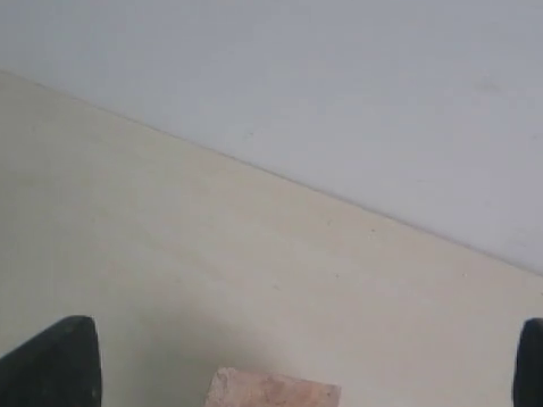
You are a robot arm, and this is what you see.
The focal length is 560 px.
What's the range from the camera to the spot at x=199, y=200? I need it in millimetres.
Maybe 437 mm.
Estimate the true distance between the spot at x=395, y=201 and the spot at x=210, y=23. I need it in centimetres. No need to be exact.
They're about 17 cm apart.
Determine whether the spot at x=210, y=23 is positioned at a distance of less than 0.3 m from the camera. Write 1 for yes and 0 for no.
0
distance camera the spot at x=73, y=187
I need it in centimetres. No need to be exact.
Roughly 47 cm from the viewpoint.
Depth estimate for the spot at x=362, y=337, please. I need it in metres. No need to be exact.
Maybe 0.34 m.
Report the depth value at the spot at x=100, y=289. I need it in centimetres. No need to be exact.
Approximately 39 cm.
